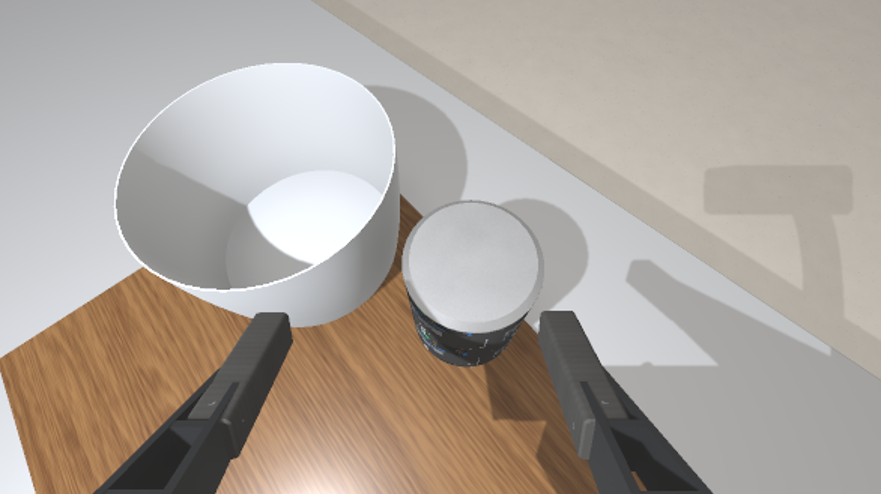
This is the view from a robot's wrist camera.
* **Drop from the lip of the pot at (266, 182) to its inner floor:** 4 inches
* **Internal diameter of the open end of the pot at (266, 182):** 6 inches
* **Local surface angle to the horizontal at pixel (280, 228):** 0°
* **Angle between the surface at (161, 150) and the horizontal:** 88°
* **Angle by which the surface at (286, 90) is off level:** 88°
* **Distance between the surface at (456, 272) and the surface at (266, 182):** 9 inches
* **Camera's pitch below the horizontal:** 66°
